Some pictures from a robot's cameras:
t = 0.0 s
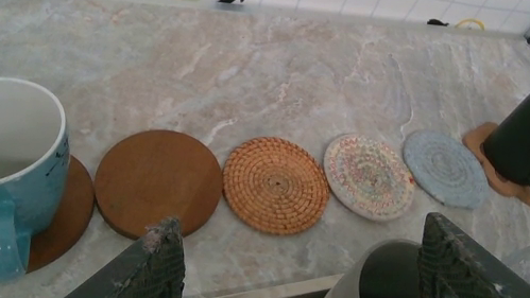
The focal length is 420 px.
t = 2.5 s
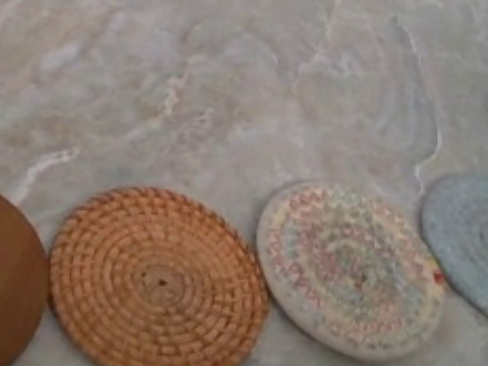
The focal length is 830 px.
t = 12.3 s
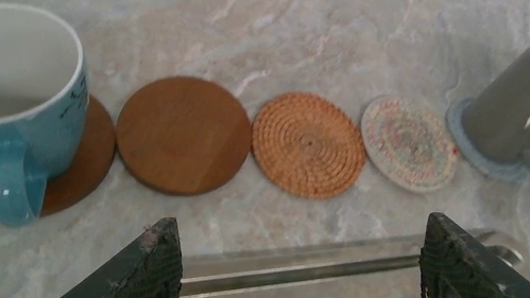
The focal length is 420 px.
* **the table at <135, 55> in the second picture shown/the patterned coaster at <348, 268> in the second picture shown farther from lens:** The table
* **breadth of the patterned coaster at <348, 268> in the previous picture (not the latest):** 4.2 inches
